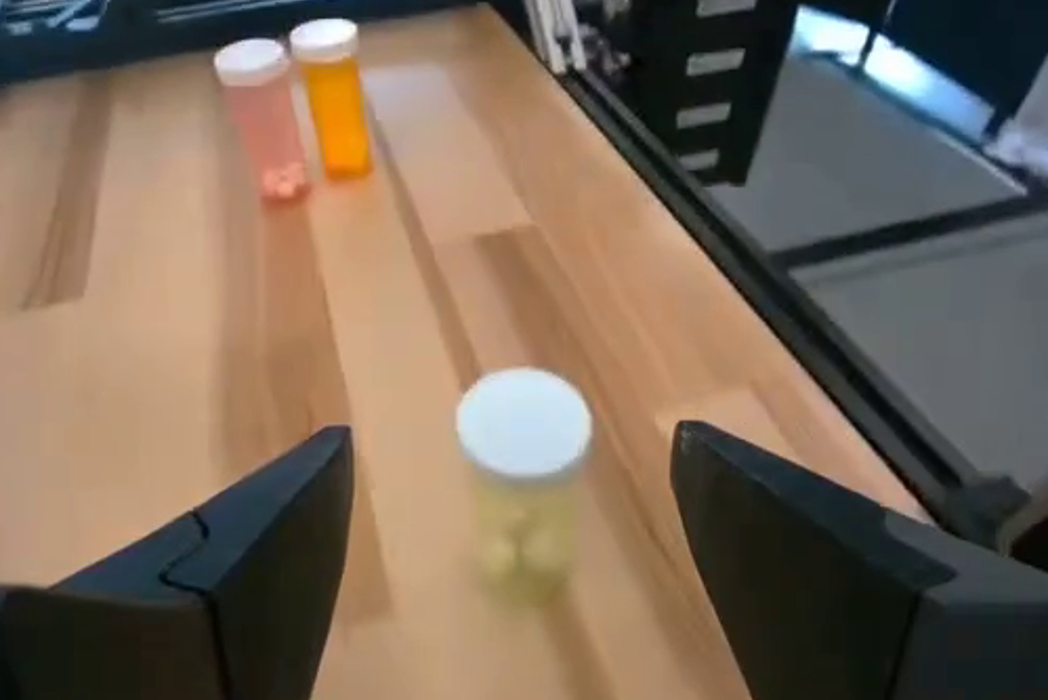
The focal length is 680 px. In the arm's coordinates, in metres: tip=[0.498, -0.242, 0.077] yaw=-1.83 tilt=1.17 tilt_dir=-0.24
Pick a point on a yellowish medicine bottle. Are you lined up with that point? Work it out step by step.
Yellowish medicine bottle: at (521, 476)
Where the gripper would land if lowered vertically: (508, 640)
Error right in the image ≈ 0.003 m
Error up in the image ≈ 0.006 m
Image right, in the arm's axes = (cos(yaw), sin(yaw)) = (cos(-1.83), sin(-1.83)) = (-0.256, -0.967)
Image up, in the arm's axes = (-sin(yaw), cos(yaw)) = (0.967, -0.256)
Move = error right × image right + error up × image up = 0.003 × (-0.256, -0.967) + 0.006 × (0.967, -0.256) = (0.005, -0.004) m
Goal = tip + move = (0.498, -0.242) + (0.005, -0.004) = (0.503, -0.246) m
Distance to move = √(0.005² + (-0.004)²) = 0.006 m
Lined up (within 0.02 m)? 0.006 < 0.02, so yes
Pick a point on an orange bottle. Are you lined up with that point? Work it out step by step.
Orange bottle: at (330, 97)
Where the gripper would land if lowered vertically: (508, 640)
Error right in the image ≈ -0.060 m
Error up in the image ≈ 0.202 m
Image right, in the arm's axes = (cos(yaw), sin(yaw)) = (cos(-1.83), sin(-1.83)) = (-0.256, -0.967)
Image up, in the arm's axes = (-sin(yaw), cos(yaw)) = (0.967, -0.256)
Move = error right × image right + error up × image up = -0.060 × (-0.256, -0.967) + 0.202 × (0.967, -0.256) = (0.211, 0.006) m
Goal = tip + move = (0.498, -0.242) + (0.211, 0.006) = (0.709, -0.236) m
Distance to move = √(0.211² + 0.006²) = 0.211 m
Lined up (within 0.02 m)? 0.211 ≥ 0.02, so no
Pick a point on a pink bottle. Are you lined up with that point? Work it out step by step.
Pink bottle: at (259, 122)
Where the gripper would land if lowered vertically: (508, 640)
Error right in the image ≈ -0.088 m
Error up in the image ≈ 0.191 m
Image right, in the arm's axes = (cos(yaw), sin(yaw)) = (cos(-1.83), sin(-1.83)) = (-0.256, -0.967)
Image up, in the arm's axes = (-sin(yaw), cos(yaw)) = (0.967, -0.256)
Move = error right × image right + error up × image up = -0.088 × (-0.256, -0.967) + 0.191 × (0.967, -0.256) = (0.207, 0.036) m
Goal = tip + move = (0.498, -0.242) + (0.207, 0.036) = (0.705, -0.206) m
Distance to move = √(0.207² + 0.036²) = 0.210 m
Lined up (within 0.02 m)? 0.210 ≥ 0.02, so no
